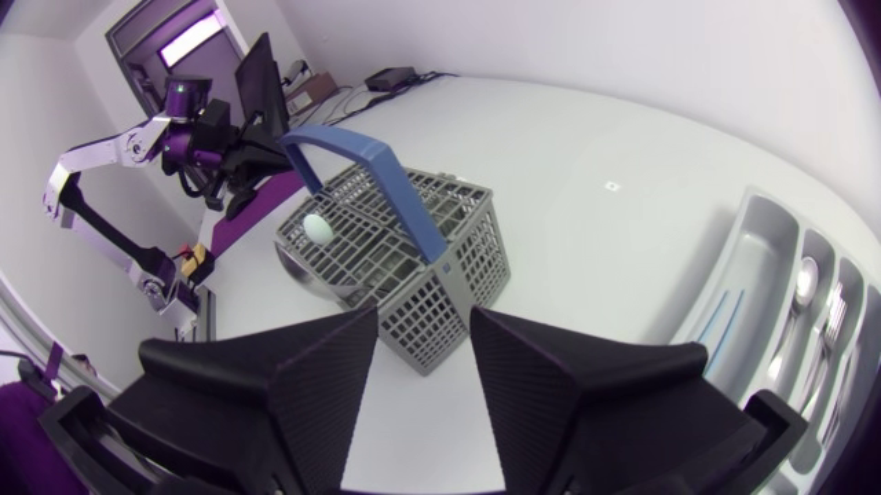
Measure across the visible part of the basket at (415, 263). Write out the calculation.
Real size ≈ 14.5 cm
Edges: (326, 294), (428, 173)
Apparent size = sqrt((428 - 326)^2 + (294 - 173)^2) = 158 px
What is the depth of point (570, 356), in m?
0.063
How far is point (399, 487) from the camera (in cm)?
20.6
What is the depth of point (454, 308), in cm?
26.0
